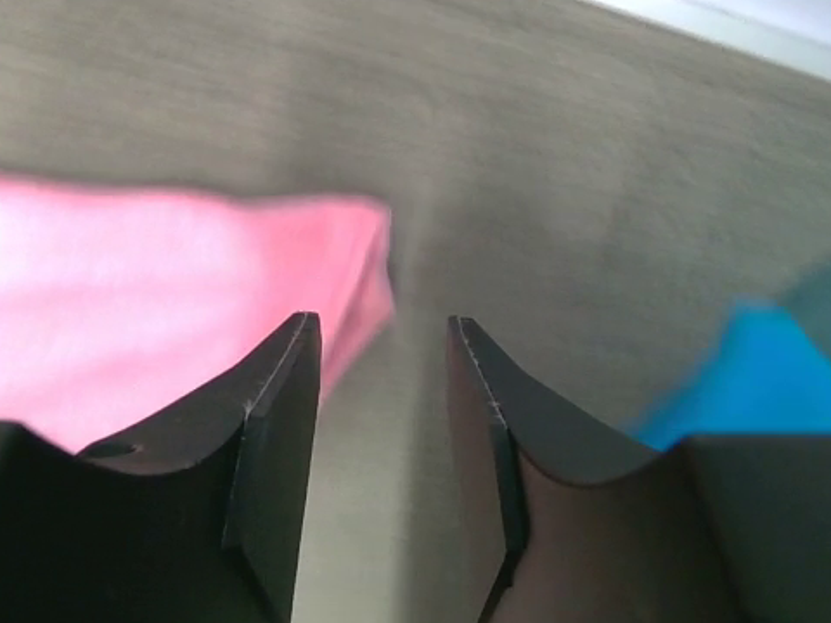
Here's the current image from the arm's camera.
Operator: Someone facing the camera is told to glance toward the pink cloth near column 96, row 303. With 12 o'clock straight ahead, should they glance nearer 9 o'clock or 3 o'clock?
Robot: 3 o'clock
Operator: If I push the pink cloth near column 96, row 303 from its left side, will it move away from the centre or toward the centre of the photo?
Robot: Toward the centre
